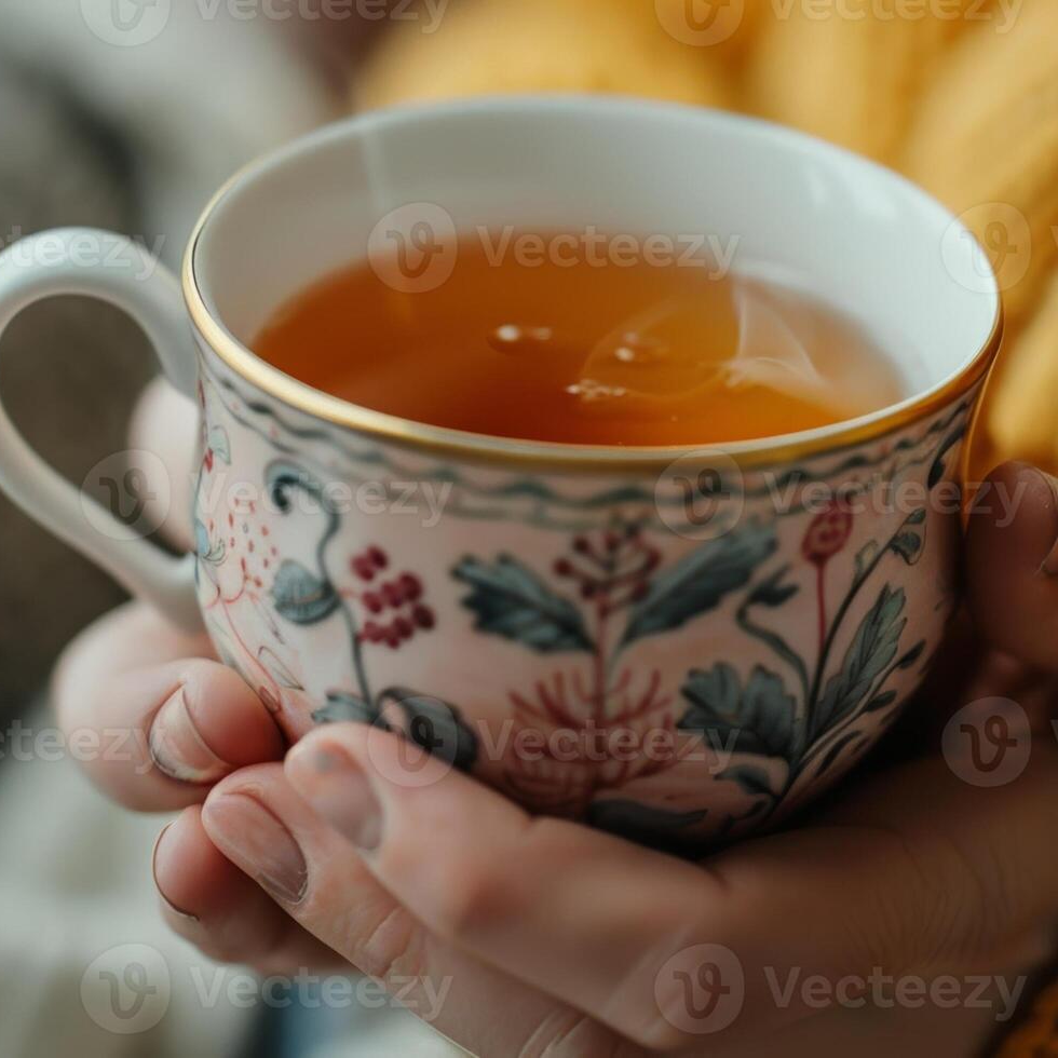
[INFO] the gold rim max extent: 8 centimeters
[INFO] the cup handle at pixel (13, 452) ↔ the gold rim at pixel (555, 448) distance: 9 centimeters
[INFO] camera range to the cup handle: 21 centimeters
